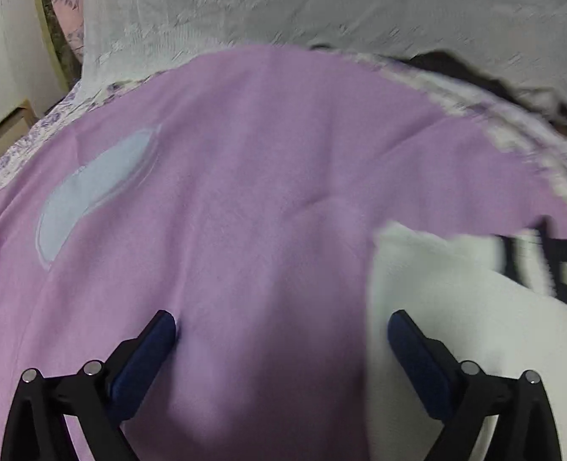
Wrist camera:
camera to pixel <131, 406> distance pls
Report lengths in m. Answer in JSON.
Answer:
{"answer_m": 0.059}
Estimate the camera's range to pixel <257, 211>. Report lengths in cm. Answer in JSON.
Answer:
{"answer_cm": 14.3}
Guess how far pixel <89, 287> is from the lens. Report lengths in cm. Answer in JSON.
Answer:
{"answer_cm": 11.5}
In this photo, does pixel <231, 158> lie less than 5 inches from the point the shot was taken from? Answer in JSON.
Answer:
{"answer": false}
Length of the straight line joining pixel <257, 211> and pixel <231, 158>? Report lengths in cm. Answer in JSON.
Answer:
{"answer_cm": 6.3}
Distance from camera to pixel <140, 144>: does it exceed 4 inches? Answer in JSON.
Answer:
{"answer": true}
